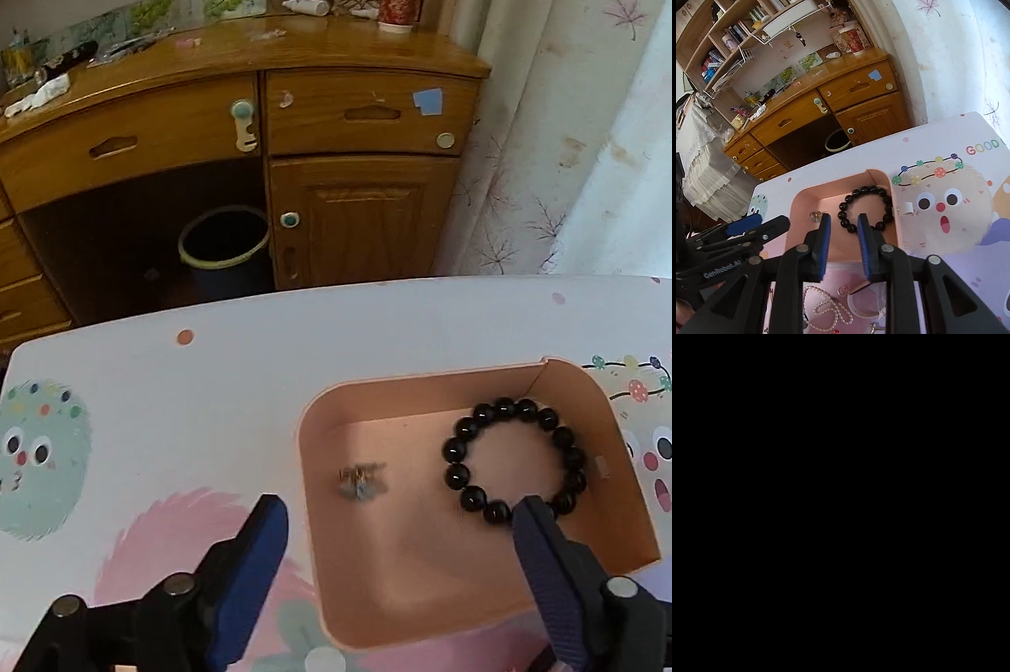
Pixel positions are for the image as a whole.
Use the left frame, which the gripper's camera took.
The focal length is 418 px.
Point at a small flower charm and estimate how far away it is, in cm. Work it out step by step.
Location: (361, 480)
Edges: (339, 486), (383, 480)
Size in pixels = √((383 − 339)² + (486 − 480)²) = 44 px
Actual size ≈ 2.5 cm
Depth = focal length × actual size / size in pixels = 418 × 2.5 / 44 = 23.8 cm
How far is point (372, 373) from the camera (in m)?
0.27
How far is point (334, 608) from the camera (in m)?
0.19
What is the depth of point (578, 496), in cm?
23.7
